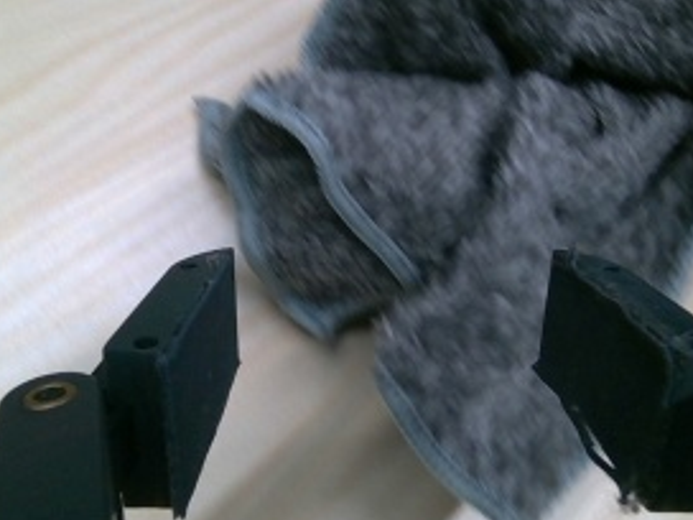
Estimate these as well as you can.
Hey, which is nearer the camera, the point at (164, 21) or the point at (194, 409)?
point at (194, 409)

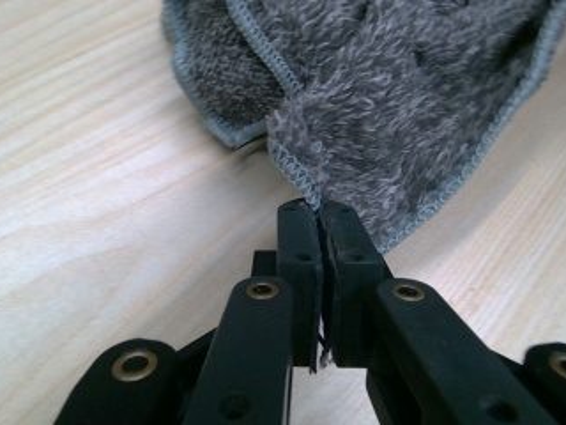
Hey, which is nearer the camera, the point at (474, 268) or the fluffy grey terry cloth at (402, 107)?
fluffy grey terry cloth at (402, 107)

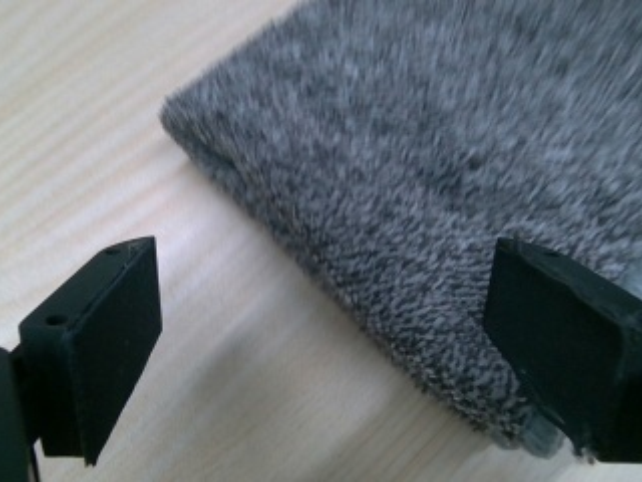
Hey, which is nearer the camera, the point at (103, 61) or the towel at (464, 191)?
towel at (464, 191)

